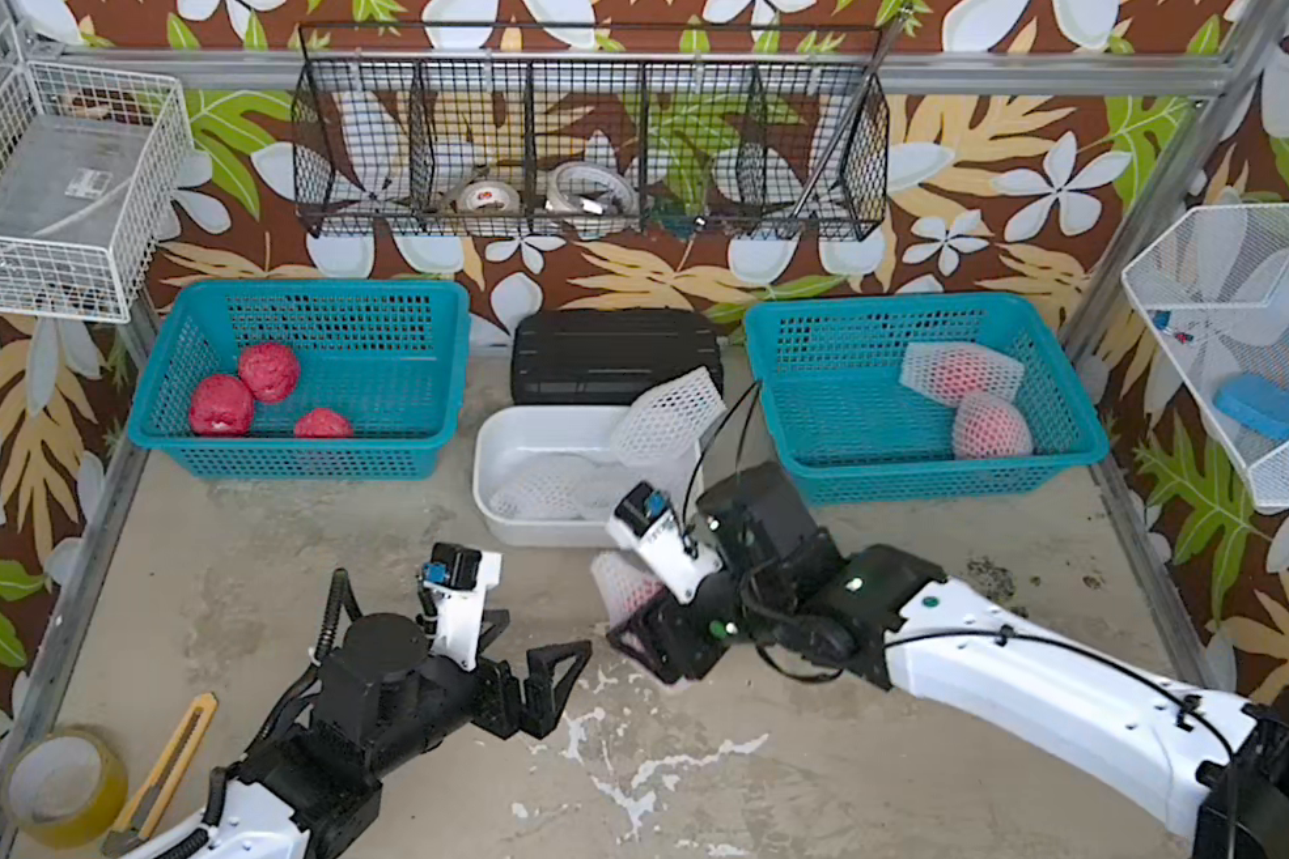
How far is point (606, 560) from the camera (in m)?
0.836
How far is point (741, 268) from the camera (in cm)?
116.8
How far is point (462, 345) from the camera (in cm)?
111.5
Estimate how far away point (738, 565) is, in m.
0.667
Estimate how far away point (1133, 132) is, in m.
1.028
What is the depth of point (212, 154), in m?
1.046
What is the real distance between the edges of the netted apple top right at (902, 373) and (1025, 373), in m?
0.137
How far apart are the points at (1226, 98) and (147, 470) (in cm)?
122.2
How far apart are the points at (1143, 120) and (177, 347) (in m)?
1.103
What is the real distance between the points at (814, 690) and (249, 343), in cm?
78.6
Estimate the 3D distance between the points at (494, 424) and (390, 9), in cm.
43.2
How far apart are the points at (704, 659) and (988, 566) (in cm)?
46.0
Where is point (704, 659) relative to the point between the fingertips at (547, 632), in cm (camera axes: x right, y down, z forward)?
12.2, 0.7, -7.6
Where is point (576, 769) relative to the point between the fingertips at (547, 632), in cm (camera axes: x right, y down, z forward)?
2.6, 14.4, 8.2
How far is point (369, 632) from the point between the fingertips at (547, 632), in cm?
20.7
